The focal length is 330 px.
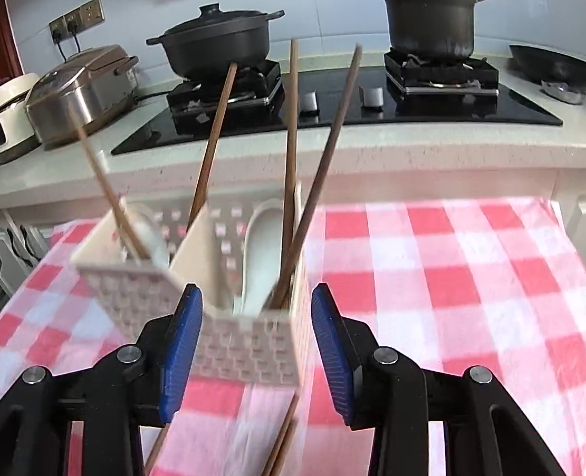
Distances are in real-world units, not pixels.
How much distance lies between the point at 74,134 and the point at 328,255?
691 mm

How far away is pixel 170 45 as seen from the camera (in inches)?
20.64

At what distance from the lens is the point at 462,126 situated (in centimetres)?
40.4

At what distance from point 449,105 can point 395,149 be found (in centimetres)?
19.9

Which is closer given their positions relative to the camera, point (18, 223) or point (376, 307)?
point (376, 307)

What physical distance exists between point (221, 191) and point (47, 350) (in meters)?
0.300

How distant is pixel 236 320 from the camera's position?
0.190 m

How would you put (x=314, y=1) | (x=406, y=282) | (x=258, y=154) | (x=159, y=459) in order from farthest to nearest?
(x=314, y=1) → (x=258, y=154) → (x=406, y=282) → (x=159, y=459)

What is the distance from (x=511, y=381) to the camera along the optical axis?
0.706ft

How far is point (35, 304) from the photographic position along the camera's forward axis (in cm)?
35.4

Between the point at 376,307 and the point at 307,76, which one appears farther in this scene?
the point at 307,76

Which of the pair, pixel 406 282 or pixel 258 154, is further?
pixel 258 154

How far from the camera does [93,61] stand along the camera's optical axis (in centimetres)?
60.3

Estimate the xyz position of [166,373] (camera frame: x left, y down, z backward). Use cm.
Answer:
(3.0, 3.4, -7.0)

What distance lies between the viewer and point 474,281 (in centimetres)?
31.1

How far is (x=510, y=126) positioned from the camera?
39.5cm

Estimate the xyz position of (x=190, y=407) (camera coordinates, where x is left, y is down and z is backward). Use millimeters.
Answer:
(83, 148, -243)

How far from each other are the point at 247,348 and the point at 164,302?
6.4cm

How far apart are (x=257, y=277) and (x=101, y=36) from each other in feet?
3.555

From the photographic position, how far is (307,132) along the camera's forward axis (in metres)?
0.441

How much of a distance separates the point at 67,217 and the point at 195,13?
2.267 ft

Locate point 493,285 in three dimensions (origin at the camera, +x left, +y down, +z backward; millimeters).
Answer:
(-218, 54, -301)

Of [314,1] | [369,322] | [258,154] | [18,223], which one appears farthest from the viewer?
[314,1]
